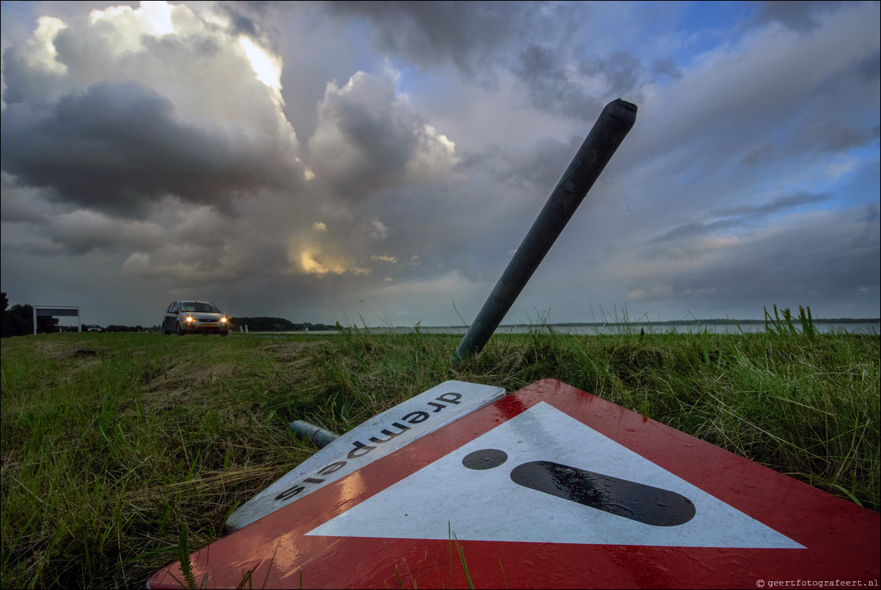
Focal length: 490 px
Input: Work out how far the dark metal pole at (553, 220) is from the camera's viewpoint. Round it.
Output: 1.8 m
